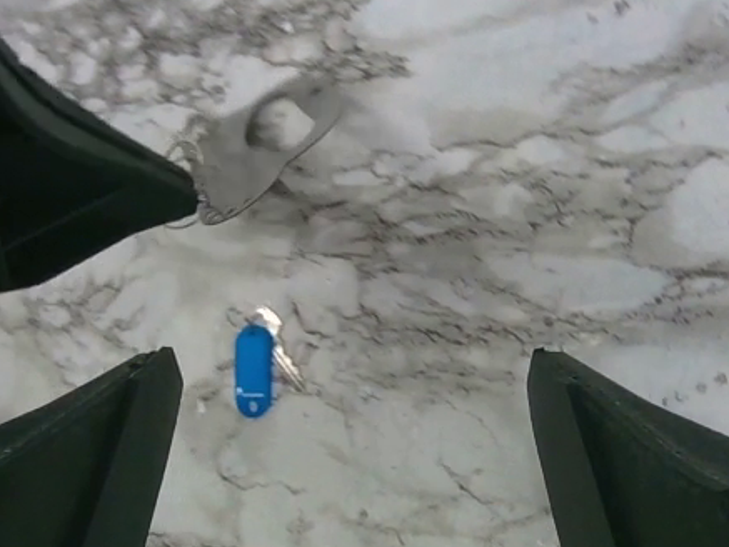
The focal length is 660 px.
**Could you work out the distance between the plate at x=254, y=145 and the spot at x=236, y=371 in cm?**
12.8 cm

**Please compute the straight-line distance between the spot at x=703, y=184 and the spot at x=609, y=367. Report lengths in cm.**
8.4 cm

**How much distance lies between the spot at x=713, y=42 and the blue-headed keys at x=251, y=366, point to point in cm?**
26.2 cm

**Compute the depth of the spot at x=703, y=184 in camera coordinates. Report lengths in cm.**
26.2 cm

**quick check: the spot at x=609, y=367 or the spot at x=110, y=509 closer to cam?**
the spot at x=110, y=509

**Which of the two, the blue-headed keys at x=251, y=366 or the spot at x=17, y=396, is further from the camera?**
the spot at x=17, y=396

